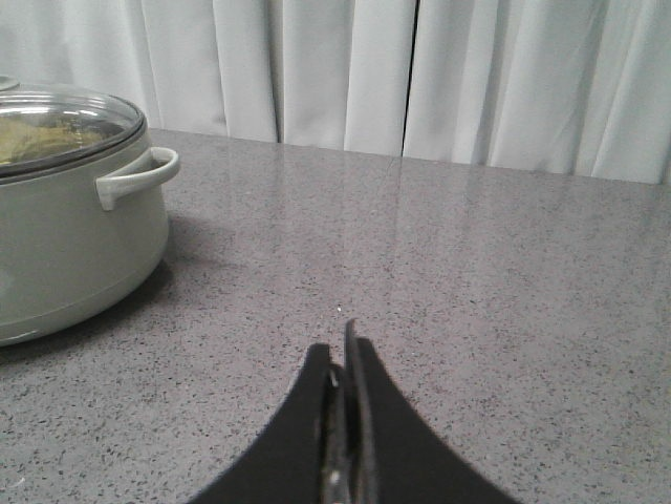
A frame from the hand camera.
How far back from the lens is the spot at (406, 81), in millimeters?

Estimated at 743 mm.

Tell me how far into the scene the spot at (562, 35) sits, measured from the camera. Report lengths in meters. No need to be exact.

The depth is 0.66 m.

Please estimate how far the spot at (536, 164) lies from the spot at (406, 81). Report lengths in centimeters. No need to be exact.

Around 22 cm, point to point.

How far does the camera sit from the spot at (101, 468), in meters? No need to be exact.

0.30 m or so.

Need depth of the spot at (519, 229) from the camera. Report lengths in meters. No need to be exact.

The depth is 0.58 m.

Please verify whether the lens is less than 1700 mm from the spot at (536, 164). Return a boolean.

True

